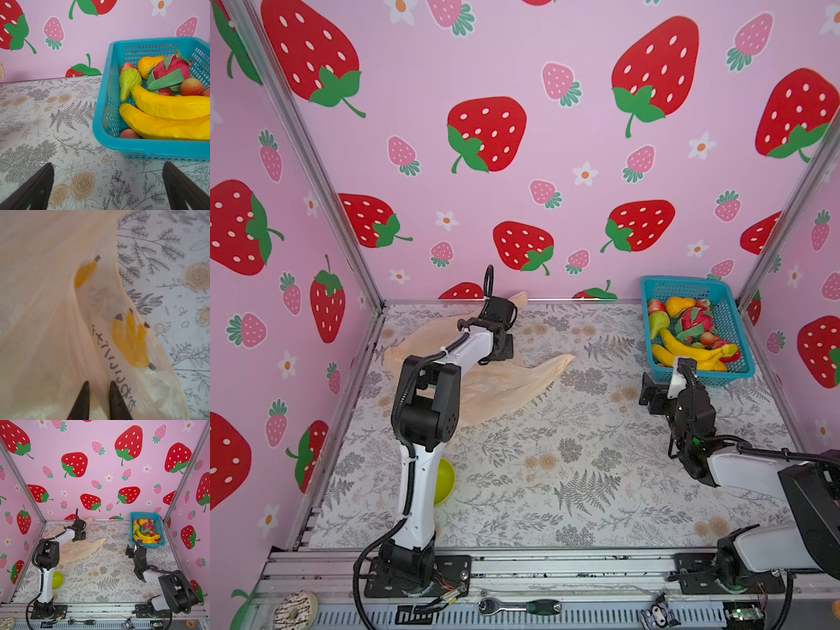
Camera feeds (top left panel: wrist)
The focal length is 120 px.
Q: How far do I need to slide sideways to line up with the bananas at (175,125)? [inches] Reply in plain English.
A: The side-to-side move that centers the gripper on the bananas at (175,125) is 3.7 in to the right.
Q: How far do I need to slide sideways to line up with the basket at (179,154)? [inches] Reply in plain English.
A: The side-to-side move that centers the gripper on the basket at (179,154) is 2.9 in to the right.
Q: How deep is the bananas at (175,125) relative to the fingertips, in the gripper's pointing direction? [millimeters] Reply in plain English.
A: In the pointing direction, the distance still to close between the jaws and the bananas at (175,125) is 69 mm.
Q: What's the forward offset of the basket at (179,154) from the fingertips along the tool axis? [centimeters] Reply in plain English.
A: In the pointing direction, the distance still to close between the jaws and the basket at (179,154) is 2.2 cm.
